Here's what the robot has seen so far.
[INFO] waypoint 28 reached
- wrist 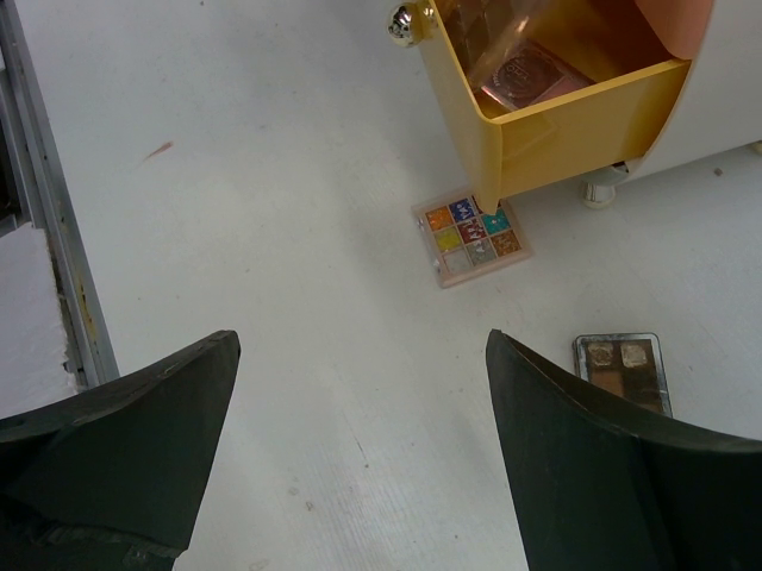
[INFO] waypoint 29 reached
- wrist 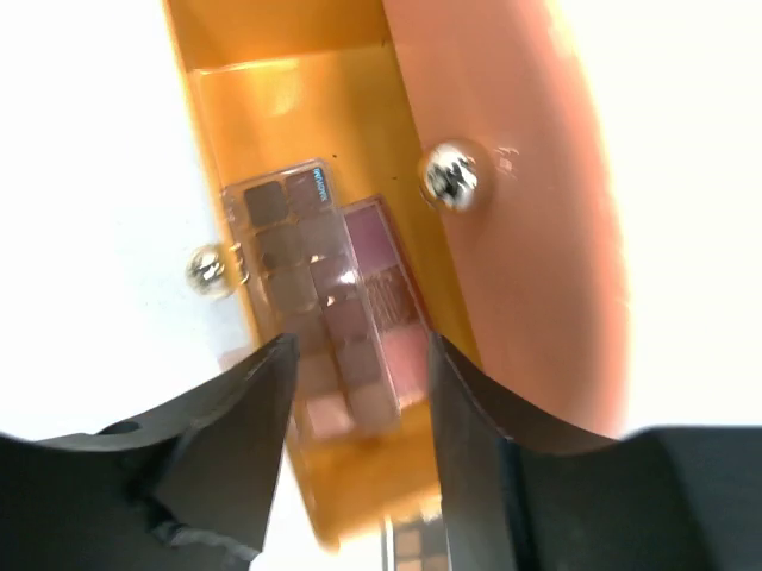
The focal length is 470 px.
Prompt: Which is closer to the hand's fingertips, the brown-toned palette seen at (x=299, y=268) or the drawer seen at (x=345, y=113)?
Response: the brown-toned palette

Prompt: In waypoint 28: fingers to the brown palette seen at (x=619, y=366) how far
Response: 22.4 centimeters

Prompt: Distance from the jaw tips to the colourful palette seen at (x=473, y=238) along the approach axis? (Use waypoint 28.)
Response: 17.3 centimeters

